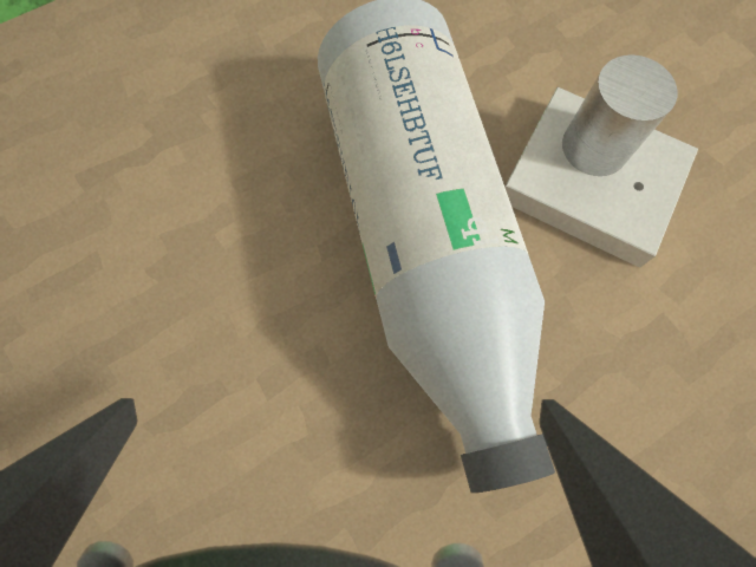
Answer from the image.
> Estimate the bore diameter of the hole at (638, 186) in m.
0.005 meters.
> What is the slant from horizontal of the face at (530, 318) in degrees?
48 deg.
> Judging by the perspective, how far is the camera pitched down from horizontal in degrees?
71 deg.
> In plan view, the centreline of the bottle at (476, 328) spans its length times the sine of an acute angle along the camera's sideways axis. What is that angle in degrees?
17 deg.
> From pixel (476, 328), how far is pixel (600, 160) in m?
0.110 meters.
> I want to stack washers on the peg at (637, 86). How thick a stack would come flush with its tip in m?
0.042 meters.
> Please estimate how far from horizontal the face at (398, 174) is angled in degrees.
27 deg.
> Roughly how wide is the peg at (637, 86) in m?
0.031 meters.
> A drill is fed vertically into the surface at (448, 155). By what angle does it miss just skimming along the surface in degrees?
80 deg.
